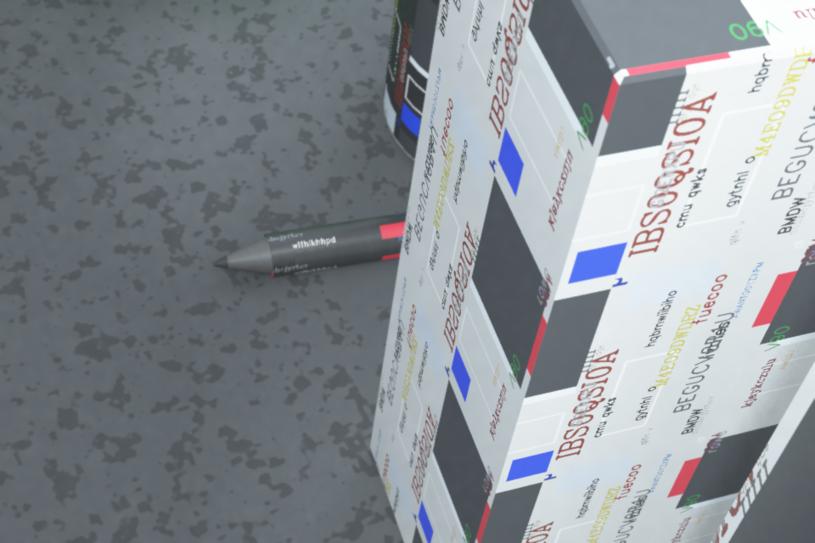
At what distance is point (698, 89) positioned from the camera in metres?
0.203

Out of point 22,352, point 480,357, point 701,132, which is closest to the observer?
point 701,132

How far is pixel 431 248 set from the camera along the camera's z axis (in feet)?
0.970

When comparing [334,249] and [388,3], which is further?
[388,3]

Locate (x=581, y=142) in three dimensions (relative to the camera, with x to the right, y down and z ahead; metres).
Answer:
(0.026, -0.019, 0.212)

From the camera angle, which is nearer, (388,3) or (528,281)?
(528,281)

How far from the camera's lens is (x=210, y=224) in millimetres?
428

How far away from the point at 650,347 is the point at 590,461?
0.039 meters

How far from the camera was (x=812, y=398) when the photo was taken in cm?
20.7

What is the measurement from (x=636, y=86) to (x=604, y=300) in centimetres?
5.3

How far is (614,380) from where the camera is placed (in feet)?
0.867

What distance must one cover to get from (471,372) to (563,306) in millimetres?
52

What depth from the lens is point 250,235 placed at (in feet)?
1.400

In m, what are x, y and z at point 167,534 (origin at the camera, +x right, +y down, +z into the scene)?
(-0.061, 0.067, 0.363)

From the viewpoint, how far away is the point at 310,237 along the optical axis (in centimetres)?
41.2

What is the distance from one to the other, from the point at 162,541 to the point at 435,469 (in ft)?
0.265

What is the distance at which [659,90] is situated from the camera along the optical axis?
200 mm

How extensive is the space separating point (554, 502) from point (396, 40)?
180 millimetres

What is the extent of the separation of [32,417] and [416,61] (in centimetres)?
14.9

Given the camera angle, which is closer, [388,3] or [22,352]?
[22,352]

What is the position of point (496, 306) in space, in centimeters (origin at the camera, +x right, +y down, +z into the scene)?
(1.6, 0.7, 26.4)

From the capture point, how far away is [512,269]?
0.252 m

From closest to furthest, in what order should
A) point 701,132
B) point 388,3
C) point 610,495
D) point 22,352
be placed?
1. point 701,132
2. point 610,495
3. point 22,352
4. point 388,3
